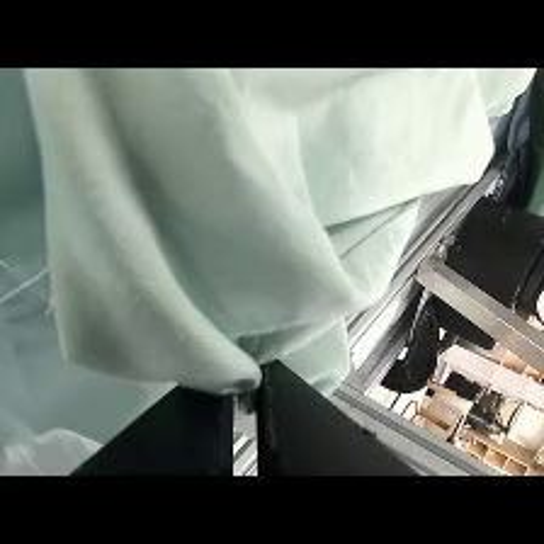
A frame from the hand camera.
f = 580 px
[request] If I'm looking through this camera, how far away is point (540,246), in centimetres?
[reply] Approx. 51.7 centimetres
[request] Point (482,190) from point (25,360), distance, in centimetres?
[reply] Approx. 50.2 centimetres
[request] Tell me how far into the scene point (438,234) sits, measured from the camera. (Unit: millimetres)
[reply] Approx. 509 millimetres
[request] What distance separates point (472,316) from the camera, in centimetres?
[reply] Approx. 47.5 centimetres
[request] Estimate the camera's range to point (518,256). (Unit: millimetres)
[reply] Approx. 522 millimetres
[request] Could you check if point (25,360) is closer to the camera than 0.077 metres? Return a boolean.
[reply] False
